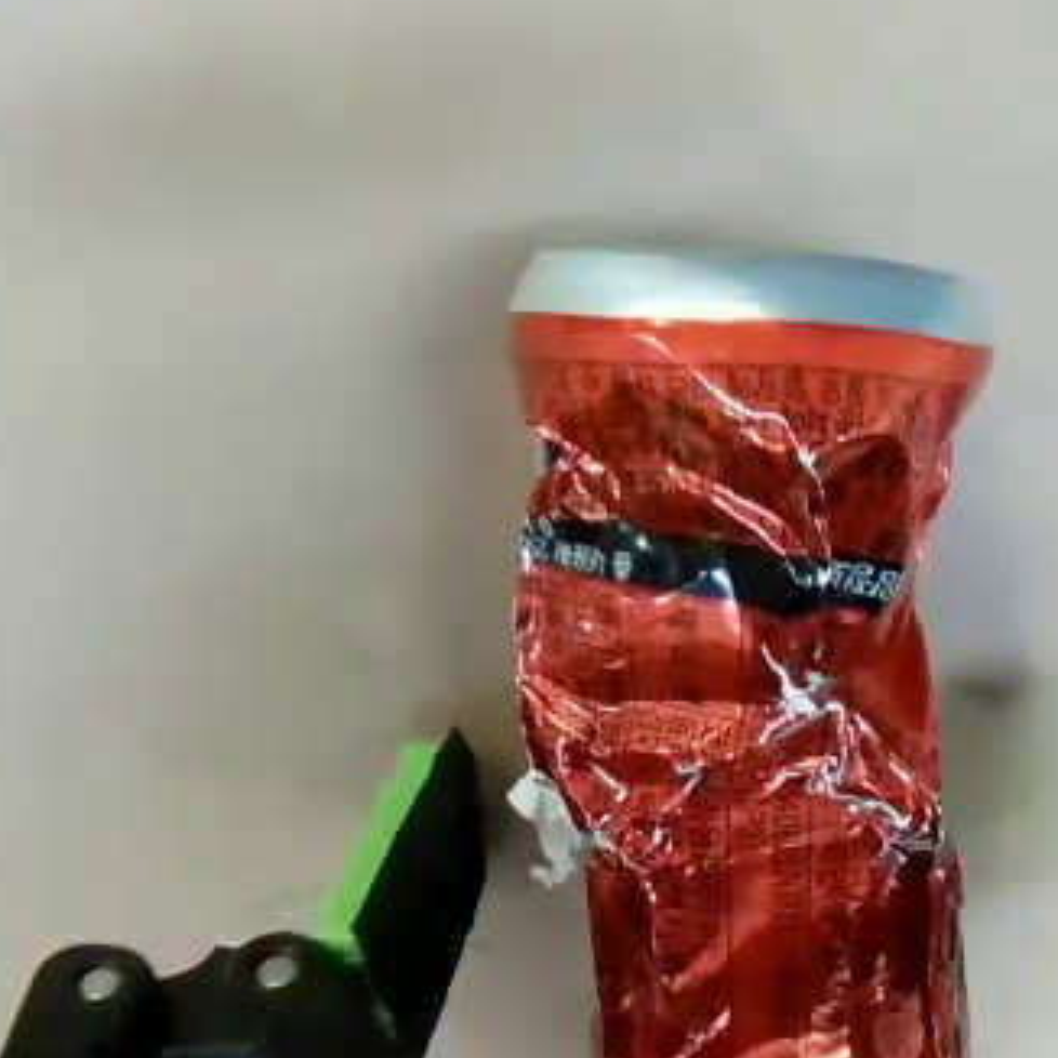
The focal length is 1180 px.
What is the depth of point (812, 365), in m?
0.112
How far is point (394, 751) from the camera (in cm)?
14.7
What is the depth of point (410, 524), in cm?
14.3
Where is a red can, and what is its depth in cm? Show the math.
Pixel: (754, 757)
Edges: (519, 702), (934, 711)
Span in the image = sqrt((934 - 519)^2 + (711 - 702)^2) = 415 px
True span: about 4.4 cm
Depth = focal length * true span / span in the image = 1180 * 4.4 / 415 = 12.5 cm
